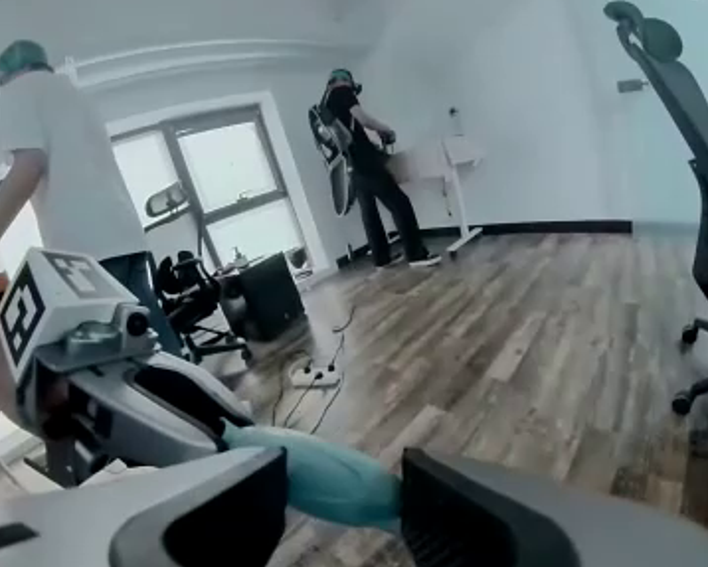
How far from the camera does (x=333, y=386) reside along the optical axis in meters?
1.29

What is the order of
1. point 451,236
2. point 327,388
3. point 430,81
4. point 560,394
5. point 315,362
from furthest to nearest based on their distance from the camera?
point 451,236 > point 430,81 > point 315,362 > point 327,388 > point 560,394

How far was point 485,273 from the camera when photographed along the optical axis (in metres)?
1.94

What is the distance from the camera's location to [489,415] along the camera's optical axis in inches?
34.70

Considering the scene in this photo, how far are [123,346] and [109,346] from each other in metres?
0.01

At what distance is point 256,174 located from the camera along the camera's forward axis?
281.4 cm

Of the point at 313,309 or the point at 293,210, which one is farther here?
the point at 293,210

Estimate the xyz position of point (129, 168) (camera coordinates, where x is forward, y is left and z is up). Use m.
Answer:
(2.084, 1.864, 0.998)

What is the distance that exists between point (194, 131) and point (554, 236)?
3198mm

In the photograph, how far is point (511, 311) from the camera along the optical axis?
1.42m

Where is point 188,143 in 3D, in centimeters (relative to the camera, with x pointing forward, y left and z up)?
(234.8, 145.3, 127.5)

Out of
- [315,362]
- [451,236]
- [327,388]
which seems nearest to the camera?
[327,388]

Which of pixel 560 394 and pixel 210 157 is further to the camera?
pixel 210 157

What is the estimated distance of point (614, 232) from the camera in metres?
1.89

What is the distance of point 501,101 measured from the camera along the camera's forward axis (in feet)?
6.87

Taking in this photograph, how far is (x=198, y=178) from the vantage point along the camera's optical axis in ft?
8.04

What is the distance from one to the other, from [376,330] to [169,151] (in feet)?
7.48

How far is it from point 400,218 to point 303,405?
176.7cm

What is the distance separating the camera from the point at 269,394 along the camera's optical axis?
4.443 feet

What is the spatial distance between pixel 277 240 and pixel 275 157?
32.97 inches

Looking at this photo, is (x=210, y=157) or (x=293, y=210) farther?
(x=293, y=210)

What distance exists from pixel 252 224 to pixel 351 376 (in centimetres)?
204.4

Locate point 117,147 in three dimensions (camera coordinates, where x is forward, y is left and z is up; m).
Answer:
(2.002, 1.953, 1.182)
